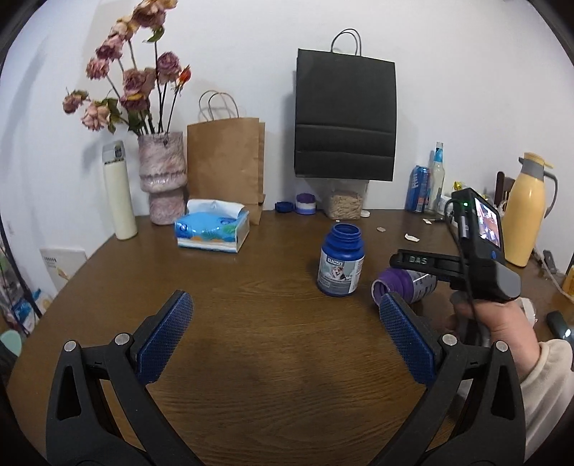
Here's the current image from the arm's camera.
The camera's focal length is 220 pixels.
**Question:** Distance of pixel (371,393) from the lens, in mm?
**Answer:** It's roughly 165 mm from the lens.

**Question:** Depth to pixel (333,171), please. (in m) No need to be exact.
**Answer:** 0.50 m.

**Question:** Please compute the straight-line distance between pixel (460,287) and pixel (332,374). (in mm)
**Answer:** I'd say 159 mm.

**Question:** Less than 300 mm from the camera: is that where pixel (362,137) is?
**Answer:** Nope.

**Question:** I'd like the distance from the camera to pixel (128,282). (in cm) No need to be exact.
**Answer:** It's about 30 cm away.

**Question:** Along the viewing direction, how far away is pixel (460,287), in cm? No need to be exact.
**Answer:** Estimated at 16 cm.

